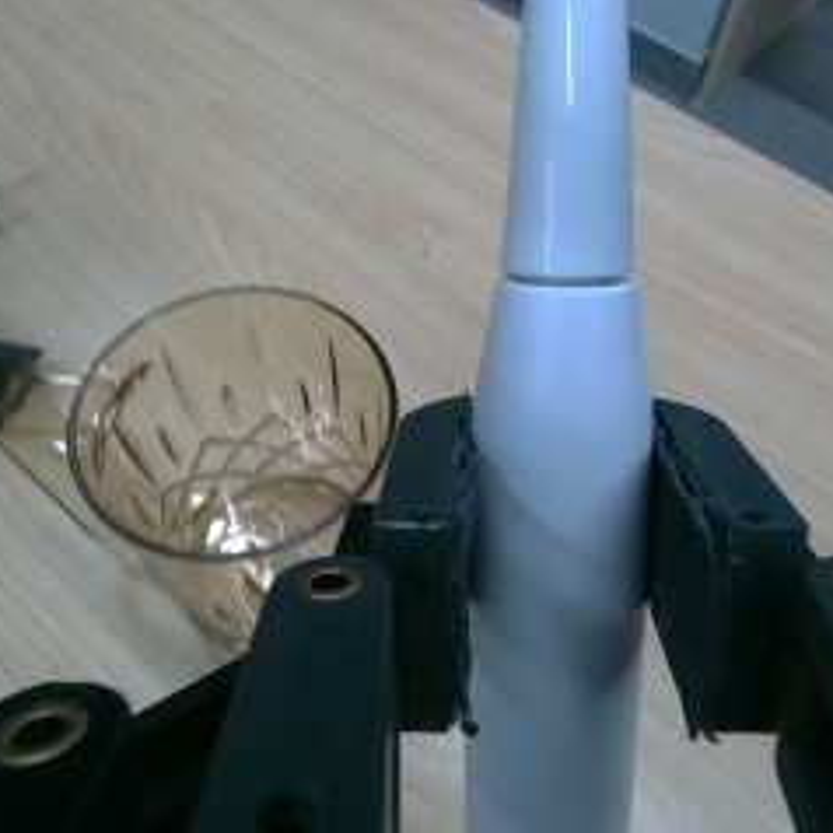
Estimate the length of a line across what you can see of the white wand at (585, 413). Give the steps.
Real size ≈ 2.1 cm
Edges: (473, 411), (648, 415)
Apparent size = √((648 − 473)² + (415 − 411)²) = 175 px
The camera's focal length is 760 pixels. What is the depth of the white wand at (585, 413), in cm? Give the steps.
Distance = focal length × real size ÷ apparent size = 760 × 2.1 ÷ 175 = 9.1 cm
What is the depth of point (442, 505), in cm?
7.7
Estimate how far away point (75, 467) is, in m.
0.17
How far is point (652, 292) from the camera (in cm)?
35.7
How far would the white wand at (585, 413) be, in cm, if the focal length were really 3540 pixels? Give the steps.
Distance = focal length × real size ÷ apparent size = 3540 × 2.1 ÷ 175 = 42.5 cm
